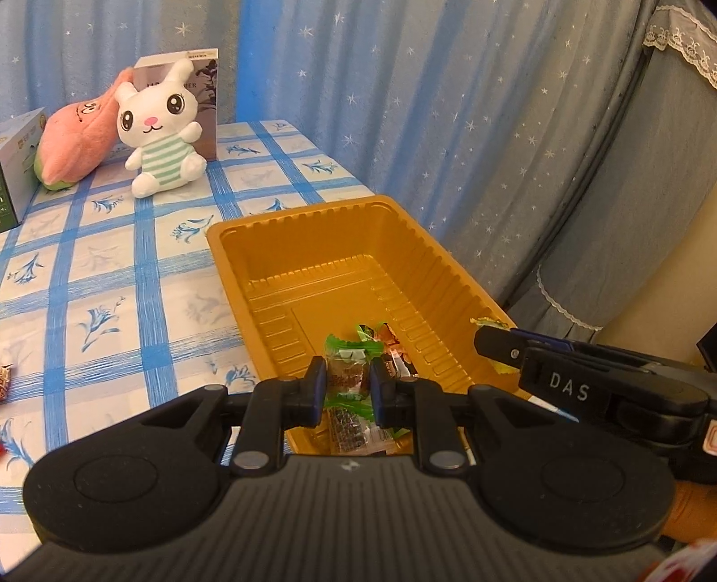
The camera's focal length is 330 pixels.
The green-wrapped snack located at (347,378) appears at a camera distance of 0.140 metres.
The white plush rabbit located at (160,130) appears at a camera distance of 0.365 metres.
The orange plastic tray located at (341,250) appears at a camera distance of 0.387 metres.
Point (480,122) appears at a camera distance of 0.827 metres.
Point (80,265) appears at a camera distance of 0.304 metres.
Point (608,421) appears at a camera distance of 0.083 metres.
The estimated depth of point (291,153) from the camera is 0.571 metres.
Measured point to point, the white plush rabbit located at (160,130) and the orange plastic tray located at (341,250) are 0.298 metres apart.
